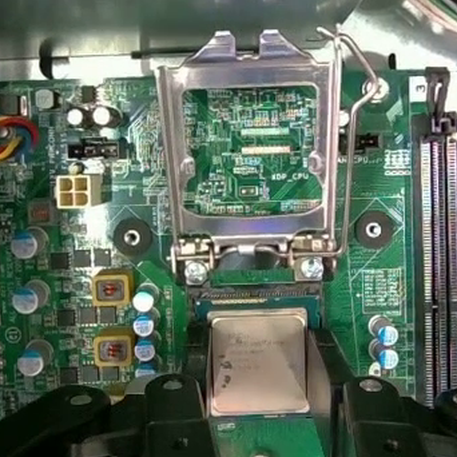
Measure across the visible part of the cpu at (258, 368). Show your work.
Real size ≈ 3.2 cm
Edge pixels: (257, 311), (259, 414)
Apparent size = √((259 - 257)² + (414 - 311)²) = 103 px
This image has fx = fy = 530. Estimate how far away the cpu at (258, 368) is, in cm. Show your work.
Depth = focal length · real size / apparent size = 530 · 3.2 / 103 = 16.5 cm
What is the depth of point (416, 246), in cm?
16.6
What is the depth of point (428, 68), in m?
0.157
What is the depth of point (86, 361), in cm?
16.7
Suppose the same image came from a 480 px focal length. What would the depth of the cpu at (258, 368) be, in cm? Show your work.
Depth = focal length · real size / apparent size = 480 · 3.2 / 103 = 14.9 cm
